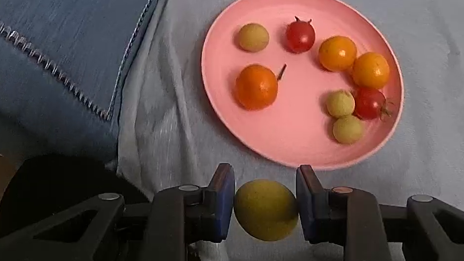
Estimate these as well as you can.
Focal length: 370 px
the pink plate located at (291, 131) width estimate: 20 cm
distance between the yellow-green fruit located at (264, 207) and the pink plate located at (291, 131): 20 cm
